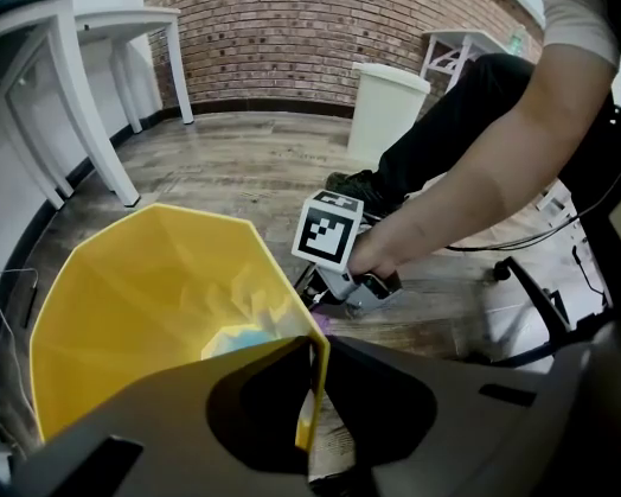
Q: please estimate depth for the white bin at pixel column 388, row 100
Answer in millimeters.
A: 561
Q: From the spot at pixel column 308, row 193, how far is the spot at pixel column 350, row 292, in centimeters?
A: 45.5
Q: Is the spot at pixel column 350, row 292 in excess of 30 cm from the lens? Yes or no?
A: No
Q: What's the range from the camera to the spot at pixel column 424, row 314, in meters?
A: 0.380
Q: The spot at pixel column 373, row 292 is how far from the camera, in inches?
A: 8.8
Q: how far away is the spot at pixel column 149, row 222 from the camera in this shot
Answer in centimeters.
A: 12.7
